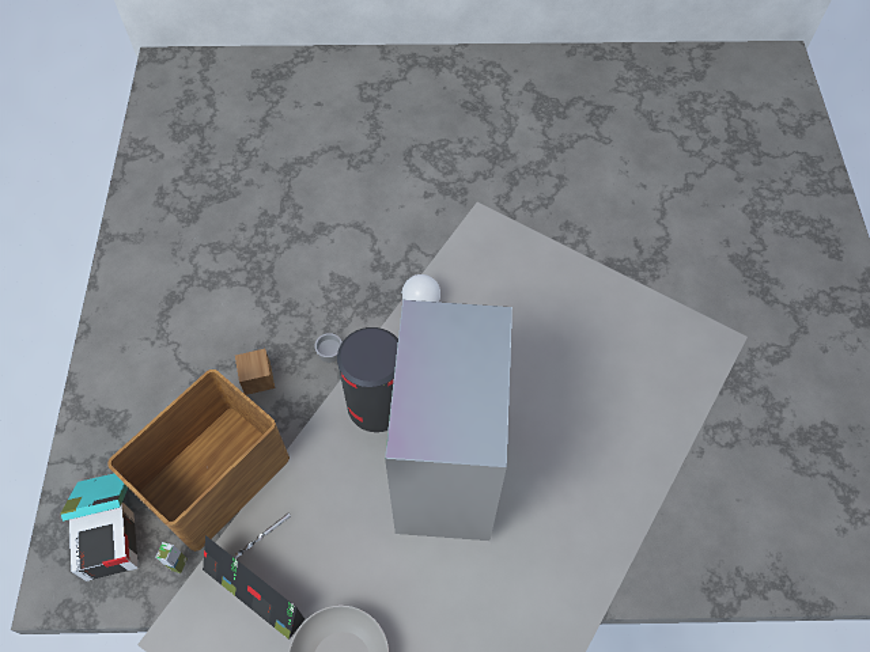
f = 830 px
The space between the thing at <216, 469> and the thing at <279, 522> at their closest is 3.0 cm.
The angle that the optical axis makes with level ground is 60°.
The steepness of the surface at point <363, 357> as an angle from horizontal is 0°.
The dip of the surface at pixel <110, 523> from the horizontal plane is 0°.
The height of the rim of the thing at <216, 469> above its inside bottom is 9.0 cm.
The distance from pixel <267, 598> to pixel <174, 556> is 10.0 cm.
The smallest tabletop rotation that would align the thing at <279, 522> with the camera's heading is 49°.
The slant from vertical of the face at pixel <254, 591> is 22°.
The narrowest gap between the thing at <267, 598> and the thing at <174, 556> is 1.9 cm.
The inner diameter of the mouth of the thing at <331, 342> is 2.7 cm.
